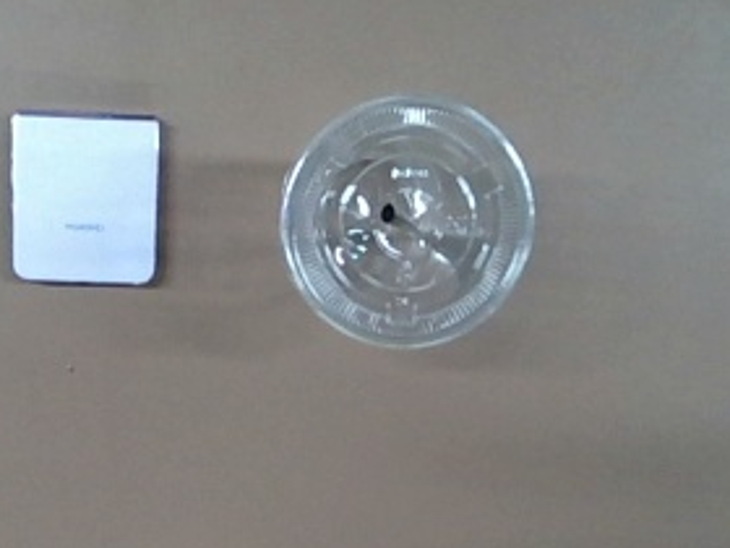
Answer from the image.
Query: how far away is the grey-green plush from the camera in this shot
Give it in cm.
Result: Not in the image
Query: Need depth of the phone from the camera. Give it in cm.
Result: 51.6 centimetres
